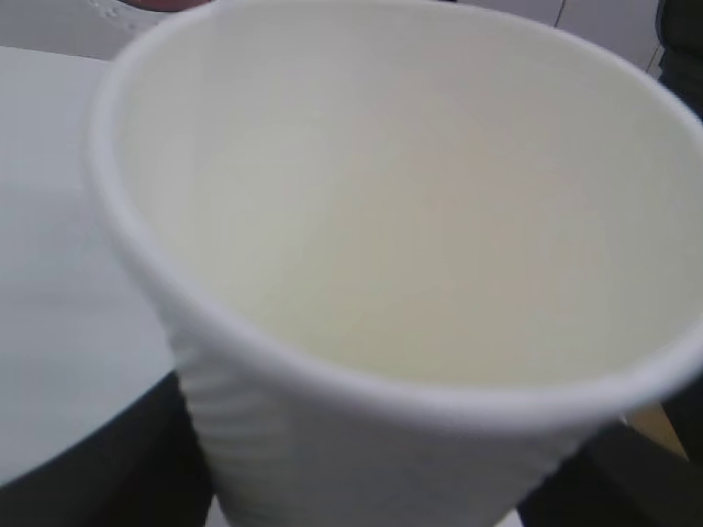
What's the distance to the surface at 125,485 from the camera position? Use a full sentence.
Relative to the camera, the surface at 125,485 sits at a depth of 6.3 centimetres.
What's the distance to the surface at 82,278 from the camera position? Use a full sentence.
Relative to the camera, the surface at 82,278 sits at a depth of 26.0 centimetres.
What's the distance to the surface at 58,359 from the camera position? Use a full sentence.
Relative to the camera, the surface at 58,359 sits at a depth of 22.2 centimetres.
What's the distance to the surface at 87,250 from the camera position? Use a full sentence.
Relative to the camera, the surface at 87,250 sits at a depth of 27.6 centimetres.
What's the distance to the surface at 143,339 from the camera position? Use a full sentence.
Relative to the camera, the surface at 143,339 sits at a depth of 23.6 centimetres.
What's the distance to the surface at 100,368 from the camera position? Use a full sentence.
Relative to the camera, the surface at 100,368 sits at a depth of 22.1 centimetres.
